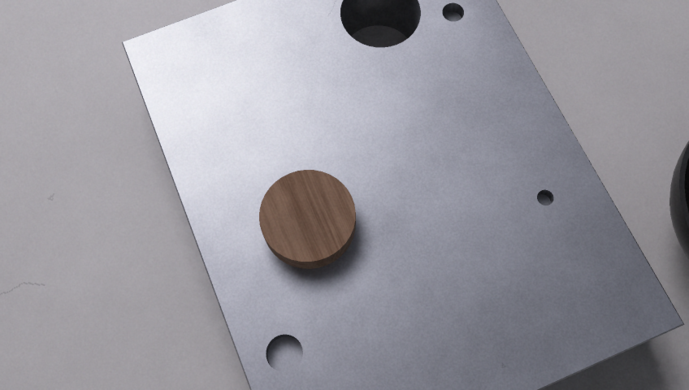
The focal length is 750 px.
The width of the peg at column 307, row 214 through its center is 3 centimeters.
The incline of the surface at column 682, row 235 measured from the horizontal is 80°.
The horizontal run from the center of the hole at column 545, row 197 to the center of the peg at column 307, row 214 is 9 centimeters.
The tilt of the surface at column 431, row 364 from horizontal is 0°.
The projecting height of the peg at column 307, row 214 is 1 centimeter.
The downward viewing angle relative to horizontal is 71°.
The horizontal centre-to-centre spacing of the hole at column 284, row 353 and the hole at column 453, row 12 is 15 centimeters.
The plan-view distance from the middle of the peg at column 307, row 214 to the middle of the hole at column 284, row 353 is 5 centimeters.
